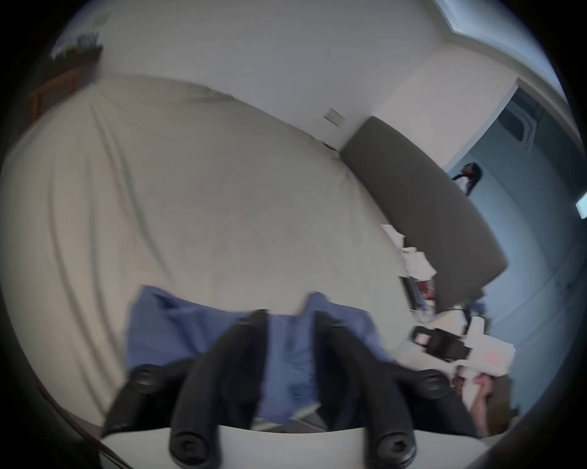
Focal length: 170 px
[request] Order pixel (332,290) and pixel (203,293) by distance to the camera: which is closest? Reply in plain English.
[reply] It's pixel (203,293).
[request] Depth reading at pixel (416,284) in cm? Reply in plain English.
[reply] Close to 64.6 centimetres.
[request] Which one is less deep in the scene, pixel (391,349) or pixel (307,119)? Reply in plain English.
[reply] Looks like pixel (391,349).
[request] Find the distance between pixel (203,293) and pixel (416,284). In cm, please. Reply in plain English.
[reply] The distance is about 82.2 centimetres.
[request] Okay, how far behind pixel (317,249) does pixel (377,117) sit in cm? Reply in plain English.
[reply] Roughly 75.8 centimetres farther from the camera.
[request] Say how far pixel (377,117) is from pixel (307,119). In cm, please. Reply in plain English.
[reply] That's roughly 64.7 centimetres.
[request] Kindly provide the distance between pixel (391,349) and pixel (332,290). In cm, please. Reply in plain English.
[reply] Just about 25.8 centimetres.
